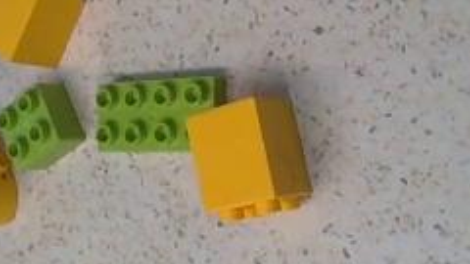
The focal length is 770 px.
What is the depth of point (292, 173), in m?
0.291
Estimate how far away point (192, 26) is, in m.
0.339
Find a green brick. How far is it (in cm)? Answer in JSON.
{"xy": [141, 114], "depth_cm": 33.8}
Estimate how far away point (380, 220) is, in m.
0.285
